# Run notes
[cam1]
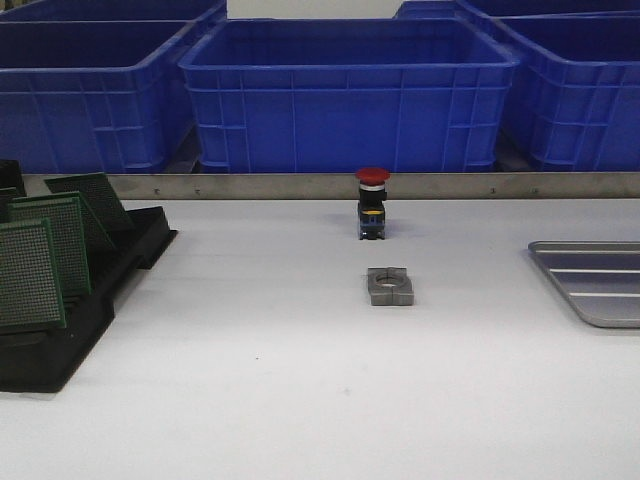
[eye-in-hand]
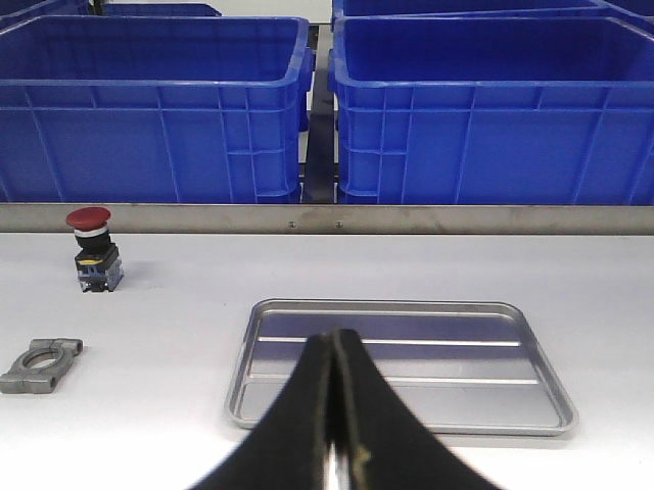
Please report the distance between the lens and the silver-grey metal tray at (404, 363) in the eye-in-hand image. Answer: 39.2 cm
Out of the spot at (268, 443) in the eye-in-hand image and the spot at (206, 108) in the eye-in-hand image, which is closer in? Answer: the spot at (268, 443) in the eye-in-hand image
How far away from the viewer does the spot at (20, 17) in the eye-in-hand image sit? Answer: 80.7 cm
